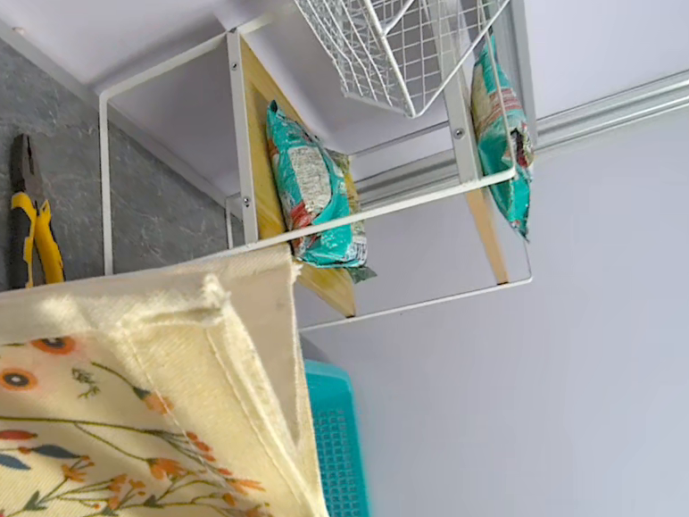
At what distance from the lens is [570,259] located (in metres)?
0.91

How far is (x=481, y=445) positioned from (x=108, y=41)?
0.67 meters

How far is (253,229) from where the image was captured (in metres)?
0.52

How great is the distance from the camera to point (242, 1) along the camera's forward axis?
1.955 feet

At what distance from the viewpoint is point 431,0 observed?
1.745ft

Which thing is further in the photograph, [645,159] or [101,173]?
[645,159]

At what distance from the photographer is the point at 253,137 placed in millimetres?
564

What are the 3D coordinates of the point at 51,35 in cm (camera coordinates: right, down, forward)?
(-27.9, -20.0, 55.0)

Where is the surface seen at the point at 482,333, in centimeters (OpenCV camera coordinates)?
(17.9, 10.4, 91.4)

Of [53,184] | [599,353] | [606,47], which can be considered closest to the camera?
[53,184]

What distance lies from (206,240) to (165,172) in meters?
0.11

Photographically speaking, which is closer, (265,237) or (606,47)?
(265,237)

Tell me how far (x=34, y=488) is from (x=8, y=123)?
421mm

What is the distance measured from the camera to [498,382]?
35.11 inches

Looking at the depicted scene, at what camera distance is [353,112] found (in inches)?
32.17

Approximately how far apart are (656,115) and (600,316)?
248 millimetres

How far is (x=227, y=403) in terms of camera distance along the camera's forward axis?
0.397ft

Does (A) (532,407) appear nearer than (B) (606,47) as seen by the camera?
No

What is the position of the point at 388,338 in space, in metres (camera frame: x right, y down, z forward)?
(0.057, 0.117, 0.946)

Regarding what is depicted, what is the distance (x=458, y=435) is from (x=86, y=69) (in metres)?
0.65

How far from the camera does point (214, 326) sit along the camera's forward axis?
0.364 feet

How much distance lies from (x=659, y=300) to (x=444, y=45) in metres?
0.52

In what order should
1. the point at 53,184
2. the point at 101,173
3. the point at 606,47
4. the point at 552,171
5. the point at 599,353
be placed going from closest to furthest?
the point at 53,184 < the point at 101,173 < the point at 606,47 < the point at 599,353 < the point at 552,171
